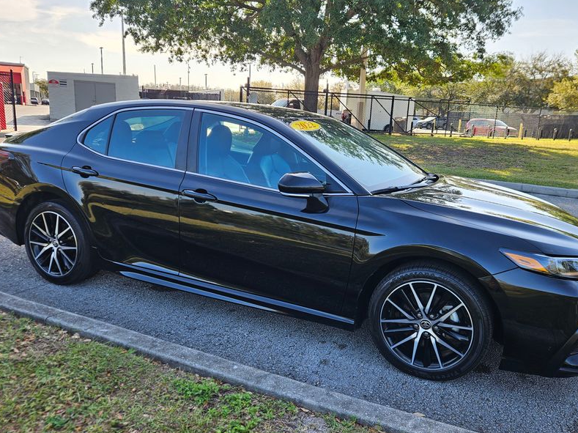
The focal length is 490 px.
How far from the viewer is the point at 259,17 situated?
685 inches

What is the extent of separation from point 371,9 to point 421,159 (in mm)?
5567

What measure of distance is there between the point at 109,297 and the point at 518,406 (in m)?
3.18

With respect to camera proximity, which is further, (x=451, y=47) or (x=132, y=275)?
(x=451, y=47)

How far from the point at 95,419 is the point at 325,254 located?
5.21ft

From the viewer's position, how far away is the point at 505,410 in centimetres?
278

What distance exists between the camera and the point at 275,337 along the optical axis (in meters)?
3.57

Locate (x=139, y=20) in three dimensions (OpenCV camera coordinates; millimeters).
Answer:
(-5648, -7405, 18936)

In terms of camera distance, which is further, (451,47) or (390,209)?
(451,47)

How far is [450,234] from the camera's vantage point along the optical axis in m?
2.89

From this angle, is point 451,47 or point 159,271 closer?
point 159,271

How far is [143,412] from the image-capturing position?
2.47 m

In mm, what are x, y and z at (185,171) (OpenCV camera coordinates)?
(-764, -331, 3679)

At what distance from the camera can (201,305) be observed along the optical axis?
4.07 metres

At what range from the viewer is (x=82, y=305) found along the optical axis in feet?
12.9

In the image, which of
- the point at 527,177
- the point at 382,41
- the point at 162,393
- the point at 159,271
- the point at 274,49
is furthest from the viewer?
the point at 274,49

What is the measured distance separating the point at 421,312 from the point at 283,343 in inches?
40.8

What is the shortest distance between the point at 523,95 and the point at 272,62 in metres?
44.1

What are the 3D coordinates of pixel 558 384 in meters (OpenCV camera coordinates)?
(1.73, 1.08, 3.08)

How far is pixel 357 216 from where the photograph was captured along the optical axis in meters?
3.12

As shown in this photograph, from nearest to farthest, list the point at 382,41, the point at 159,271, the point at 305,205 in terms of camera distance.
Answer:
the point at 305,205 < the point at 159,271 < the point at 382,41

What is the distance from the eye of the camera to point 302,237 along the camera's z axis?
3.22 metres

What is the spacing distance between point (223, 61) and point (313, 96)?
4845 millimetres
